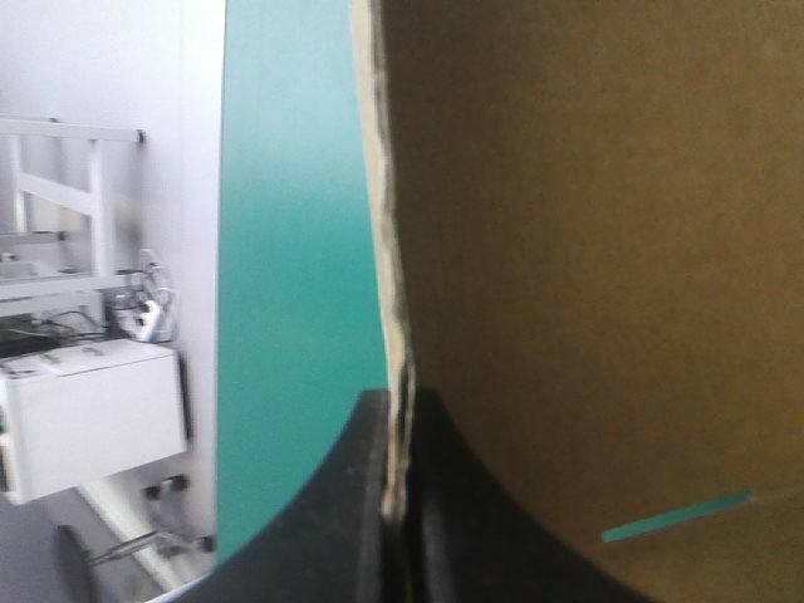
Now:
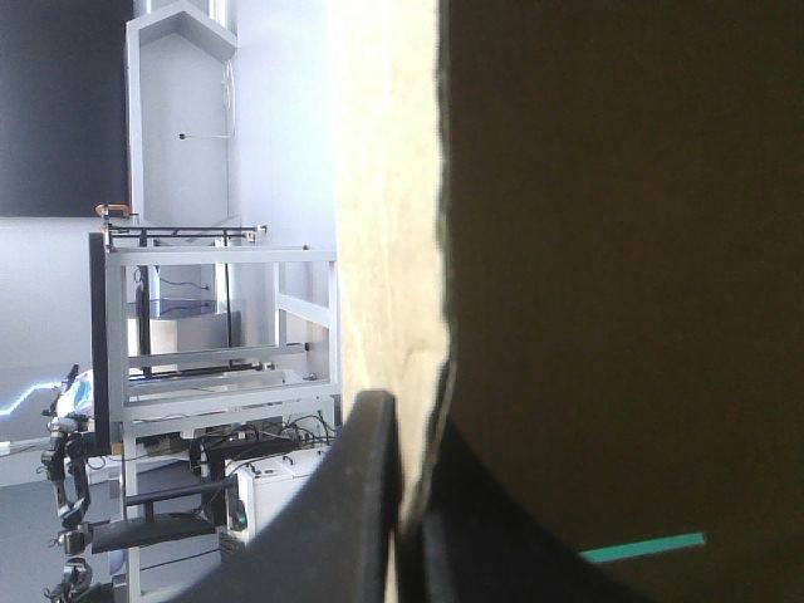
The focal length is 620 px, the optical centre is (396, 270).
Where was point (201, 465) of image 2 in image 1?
out of view
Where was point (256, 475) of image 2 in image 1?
[12, 376]
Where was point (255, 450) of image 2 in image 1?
[6, 349]
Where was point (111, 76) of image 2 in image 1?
out of view
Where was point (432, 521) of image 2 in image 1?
on the gripper
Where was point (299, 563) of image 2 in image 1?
on the gripper
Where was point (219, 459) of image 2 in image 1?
out of view
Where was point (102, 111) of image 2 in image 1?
out of view
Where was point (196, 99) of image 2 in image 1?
out of view
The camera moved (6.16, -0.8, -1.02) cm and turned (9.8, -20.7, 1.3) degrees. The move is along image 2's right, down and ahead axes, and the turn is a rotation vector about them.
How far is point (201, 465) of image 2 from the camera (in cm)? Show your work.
In image 1: out of view, so can't triangulate
Estimated depth ~ 320.2 cm
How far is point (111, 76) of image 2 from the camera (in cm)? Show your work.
In image 1: out of view, so can't triangulate
Estimated depth ~ 456.1 cm
